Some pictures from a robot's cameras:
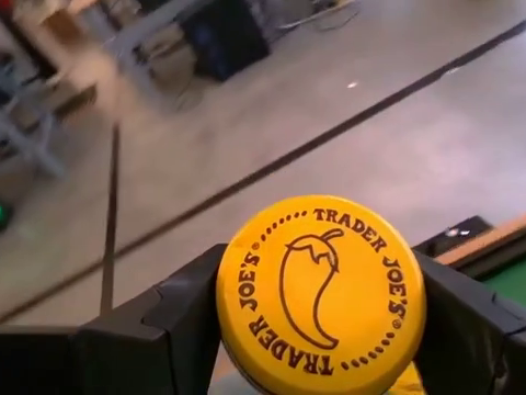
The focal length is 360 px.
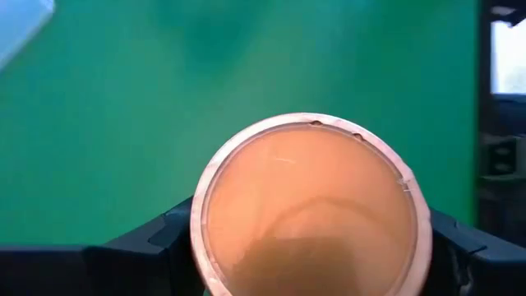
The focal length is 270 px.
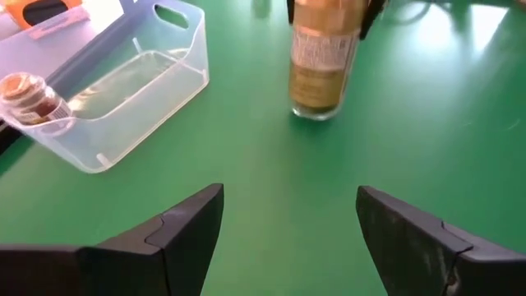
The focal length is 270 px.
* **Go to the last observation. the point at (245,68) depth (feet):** 1.1
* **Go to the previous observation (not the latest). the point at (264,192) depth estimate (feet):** 0.3
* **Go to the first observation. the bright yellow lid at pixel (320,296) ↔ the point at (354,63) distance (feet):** 7.0
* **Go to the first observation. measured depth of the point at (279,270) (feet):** 0.3
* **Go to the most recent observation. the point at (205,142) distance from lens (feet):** 0.9
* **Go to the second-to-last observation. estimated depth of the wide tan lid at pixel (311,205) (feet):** 0.3
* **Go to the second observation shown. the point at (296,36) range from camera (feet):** 1.1
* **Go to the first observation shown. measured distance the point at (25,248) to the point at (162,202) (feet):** 3.9
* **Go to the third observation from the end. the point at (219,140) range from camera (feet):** 7.1
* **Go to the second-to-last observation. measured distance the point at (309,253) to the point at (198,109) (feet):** 0.9
